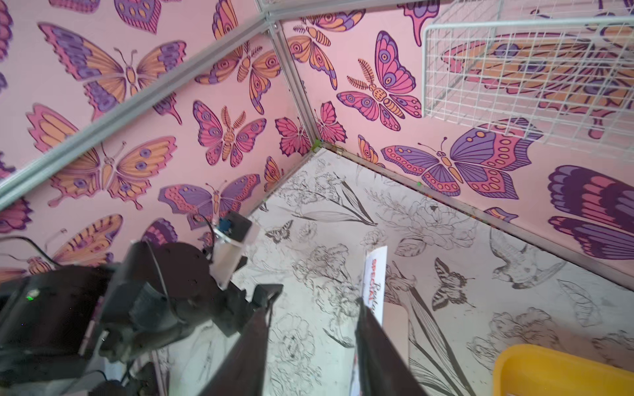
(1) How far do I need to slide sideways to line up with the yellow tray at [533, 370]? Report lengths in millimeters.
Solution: 310 right
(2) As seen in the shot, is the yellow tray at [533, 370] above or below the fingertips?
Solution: below
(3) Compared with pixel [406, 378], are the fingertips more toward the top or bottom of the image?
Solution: top
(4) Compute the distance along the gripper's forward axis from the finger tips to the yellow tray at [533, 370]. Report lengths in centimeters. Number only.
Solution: 11.6
